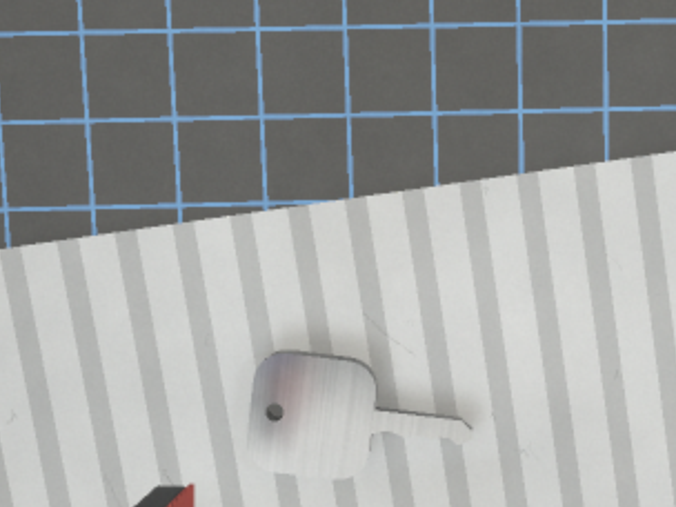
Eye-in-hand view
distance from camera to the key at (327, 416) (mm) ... 191
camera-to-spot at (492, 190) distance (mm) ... 183
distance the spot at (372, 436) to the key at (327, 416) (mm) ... 11
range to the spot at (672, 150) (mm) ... 177
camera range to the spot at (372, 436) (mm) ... 193
